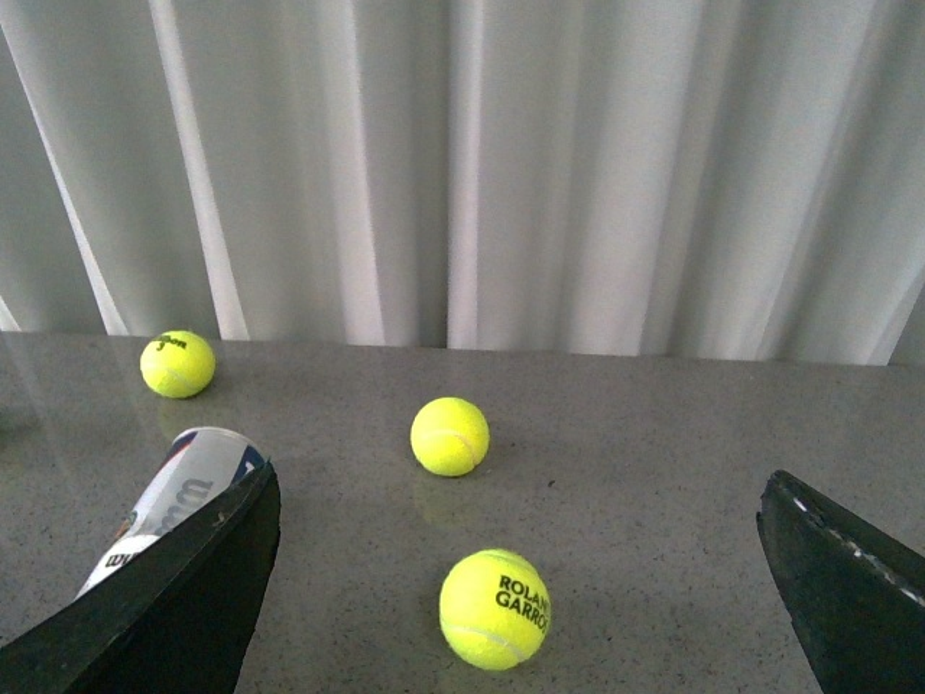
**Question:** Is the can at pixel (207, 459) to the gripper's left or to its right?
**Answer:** left

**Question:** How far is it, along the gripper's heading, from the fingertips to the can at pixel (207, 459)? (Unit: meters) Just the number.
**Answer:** 0.234

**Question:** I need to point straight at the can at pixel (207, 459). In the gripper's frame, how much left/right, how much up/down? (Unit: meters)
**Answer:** 0.188 to the left / 0.195 down

